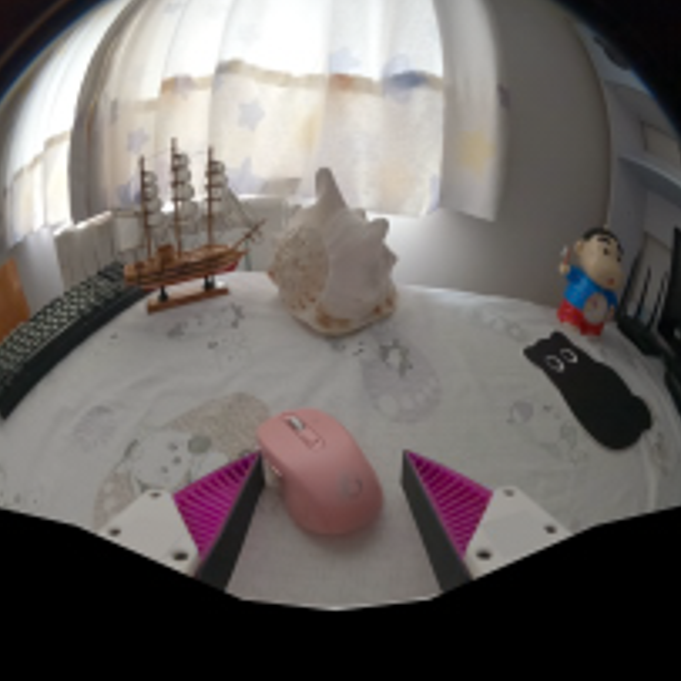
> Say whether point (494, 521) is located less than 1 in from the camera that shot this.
No
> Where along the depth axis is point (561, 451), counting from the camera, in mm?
218 mm
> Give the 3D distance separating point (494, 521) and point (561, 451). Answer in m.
0.231 m
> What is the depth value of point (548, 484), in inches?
7.4 in
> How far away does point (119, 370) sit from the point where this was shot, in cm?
25.5 cm
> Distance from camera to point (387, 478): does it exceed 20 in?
No
